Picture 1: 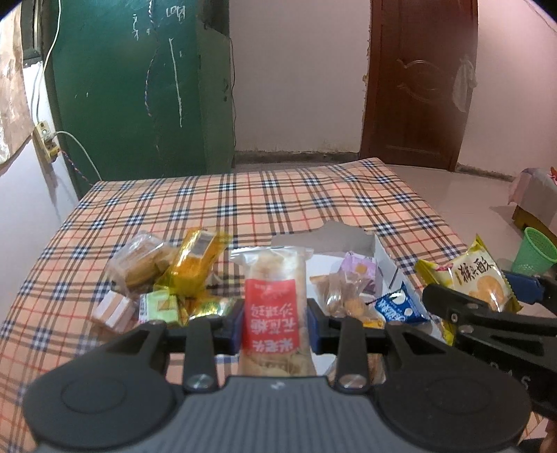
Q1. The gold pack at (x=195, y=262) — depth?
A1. 29.8 centimeters

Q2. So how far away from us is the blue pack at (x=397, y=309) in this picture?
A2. 26.8 centimeters

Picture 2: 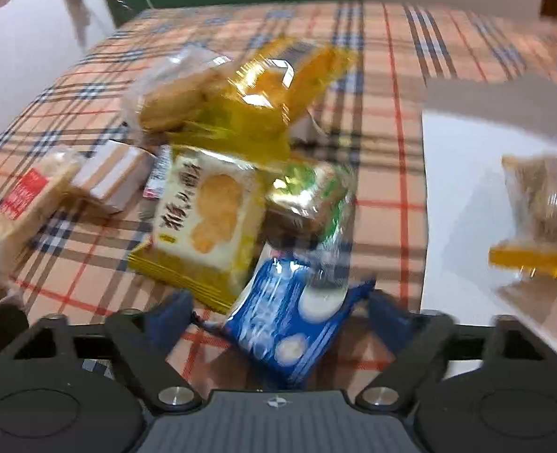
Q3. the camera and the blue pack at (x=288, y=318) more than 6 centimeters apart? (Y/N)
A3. Y

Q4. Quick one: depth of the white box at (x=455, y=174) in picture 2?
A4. 20.4 centimeters

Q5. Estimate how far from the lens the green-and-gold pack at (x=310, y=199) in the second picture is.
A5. 18.6 centimeters

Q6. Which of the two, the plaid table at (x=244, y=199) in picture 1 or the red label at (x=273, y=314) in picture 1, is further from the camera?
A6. the plaid table

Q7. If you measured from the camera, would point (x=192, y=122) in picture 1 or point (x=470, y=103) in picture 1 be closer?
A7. point (x=192, y=122) in picture 1

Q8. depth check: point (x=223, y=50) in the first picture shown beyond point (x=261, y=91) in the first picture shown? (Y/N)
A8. N

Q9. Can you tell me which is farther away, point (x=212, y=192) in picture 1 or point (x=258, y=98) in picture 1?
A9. point (x=258, y=98) in picture 1

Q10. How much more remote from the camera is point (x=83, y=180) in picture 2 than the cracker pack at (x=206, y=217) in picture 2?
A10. 5.2 centimeters

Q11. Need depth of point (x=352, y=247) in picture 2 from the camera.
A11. 18.5 centimeters

